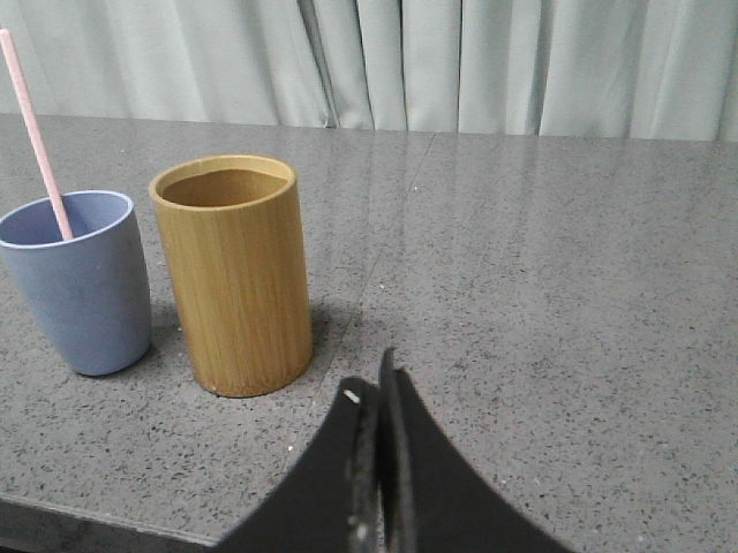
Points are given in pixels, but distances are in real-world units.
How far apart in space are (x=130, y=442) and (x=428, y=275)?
25.2 centimetres

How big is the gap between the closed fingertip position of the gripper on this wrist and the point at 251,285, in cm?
21.0

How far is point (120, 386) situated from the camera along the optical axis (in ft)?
1.208

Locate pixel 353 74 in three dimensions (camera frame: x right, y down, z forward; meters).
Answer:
(-0.016, -0.258, 0.778)

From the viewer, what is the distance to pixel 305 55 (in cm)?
77.3

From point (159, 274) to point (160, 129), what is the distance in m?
0.434

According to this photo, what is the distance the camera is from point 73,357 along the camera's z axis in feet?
1.199

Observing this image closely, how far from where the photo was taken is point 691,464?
0.299 metres

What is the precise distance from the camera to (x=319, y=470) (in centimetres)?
7.9

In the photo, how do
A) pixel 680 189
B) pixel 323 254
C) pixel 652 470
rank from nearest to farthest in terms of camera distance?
pixel 652 470, pixel 323 254, pixel 680 189

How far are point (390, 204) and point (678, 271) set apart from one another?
0.887 feet

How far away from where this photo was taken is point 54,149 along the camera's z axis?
787 millimetres

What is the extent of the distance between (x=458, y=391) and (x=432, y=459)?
280 mm

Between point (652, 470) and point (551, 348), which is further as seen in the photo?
point (551, 348)

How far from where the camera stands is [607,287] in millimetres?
444

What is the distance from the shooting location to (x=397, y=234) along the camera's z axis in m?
0.534

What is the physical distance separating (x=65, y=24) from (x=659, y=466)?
0.936 m

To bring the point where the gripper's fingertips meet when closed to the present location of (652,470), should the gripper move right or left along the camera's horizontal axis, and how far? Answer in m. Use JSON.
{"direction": "right", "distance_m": 0.145}

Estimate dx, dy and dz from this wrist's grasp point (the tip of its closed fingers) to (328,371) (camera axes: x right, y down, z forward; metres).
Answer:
(-0.027, 0.039, 0.255)

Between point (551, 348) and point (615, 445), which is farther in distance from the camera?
point (551, 348)

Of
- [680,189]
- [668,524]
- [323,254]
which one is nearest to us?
[668,524]

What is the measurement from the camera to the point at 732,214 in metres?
0.542

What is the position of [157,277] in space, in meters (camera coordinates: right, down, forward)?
(-0.177, 0.012, 0.486)

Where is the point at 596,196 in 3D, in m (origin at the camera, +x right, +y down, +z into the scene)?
(0.239, -0.069, 0.589)

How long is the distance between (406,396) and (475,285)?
363 millimetres

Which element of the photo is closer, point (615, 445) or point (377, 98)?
point (615, 445)

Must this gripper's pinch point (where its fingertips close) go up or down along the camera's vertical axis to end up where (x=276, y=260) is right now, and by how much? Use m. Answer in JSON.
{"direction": "up", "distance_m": 0.033}
